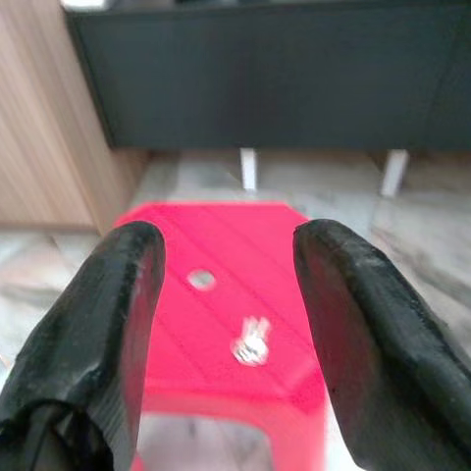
will need to grip the keys at (249,340), how wide is it
Roughly is fine. Say it as you would aloud.

Three centimetres

